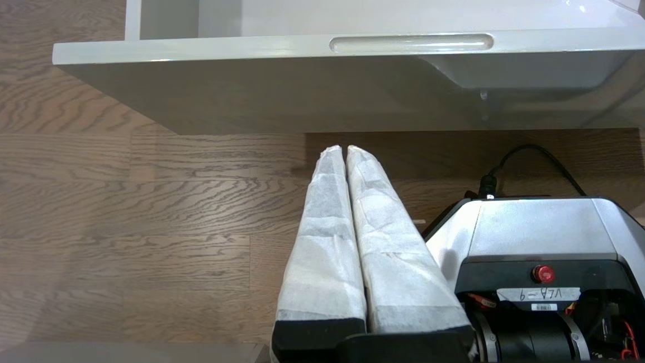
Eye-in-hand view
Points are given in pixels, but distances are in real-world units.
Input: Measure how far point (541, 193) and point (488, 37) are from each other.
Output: 28.7 in
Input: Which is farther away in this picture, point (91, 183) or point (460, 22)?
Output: Point (91, 183)
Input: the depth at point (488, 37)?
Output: 11.0 in
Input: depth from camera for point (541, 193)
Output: 34.5 in
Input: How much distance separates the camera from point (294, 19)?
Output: 20.2 in
